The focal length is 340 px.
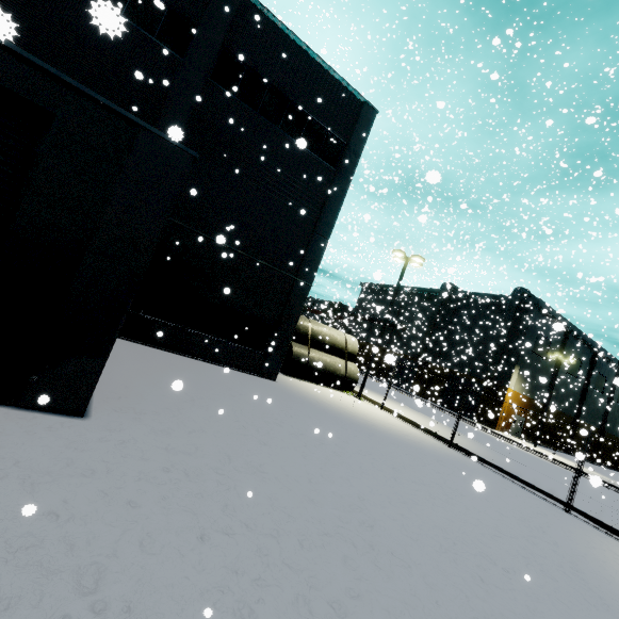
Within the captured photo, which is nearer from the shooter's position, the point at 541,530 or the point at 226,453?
the point at 226,453

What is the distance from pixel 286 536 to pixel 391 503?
343 cm

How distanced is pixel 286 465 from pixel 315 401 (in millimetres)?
8606

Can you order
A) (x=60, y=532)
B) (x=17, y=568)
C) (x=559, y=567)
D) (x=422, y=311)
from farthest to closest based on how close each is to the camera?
(x=422, y=311) → (x=559, y=567) → (x=60, y=532) → (x=17, y=568)

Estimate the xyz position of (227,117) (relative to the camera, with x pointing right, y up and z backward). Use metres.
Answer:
(-3.50, 8.18, -14.24)

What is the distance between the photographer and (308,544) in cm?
477

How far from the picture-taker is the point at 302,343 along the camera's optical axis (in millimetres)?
21761

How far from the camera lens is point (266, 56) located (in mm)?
14740

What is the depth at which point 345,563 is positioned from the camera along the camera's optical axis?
471 centimetres

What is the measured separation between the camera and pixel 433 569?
5.41m

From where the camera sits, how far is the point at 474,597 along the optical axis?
16.7ft

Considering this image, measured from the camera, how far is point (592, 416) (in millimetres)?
52723

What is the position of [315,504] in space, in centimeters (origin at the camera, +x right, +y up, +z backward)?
(11, -337, -602)

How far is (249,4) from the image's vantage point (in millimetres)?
14085

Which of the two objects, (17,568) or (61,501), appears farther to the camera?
(61,501)

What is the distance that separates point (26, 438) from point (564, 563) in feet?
35.1

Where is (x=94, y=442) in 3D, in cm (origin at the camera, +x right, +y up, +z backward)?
(-329, -203, -525)

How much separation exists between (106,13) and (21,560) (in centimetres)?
409

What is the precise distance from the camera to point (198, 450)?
20.8ft

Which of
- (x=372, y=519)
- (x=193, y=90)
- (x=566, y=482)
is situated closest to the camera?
(x=372, y=519)

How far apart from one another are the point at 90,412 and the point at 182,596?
4094mm

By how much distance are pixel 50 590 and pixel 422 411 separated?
1241 inches

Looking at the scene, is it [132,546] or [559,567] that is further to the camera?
[559,567]
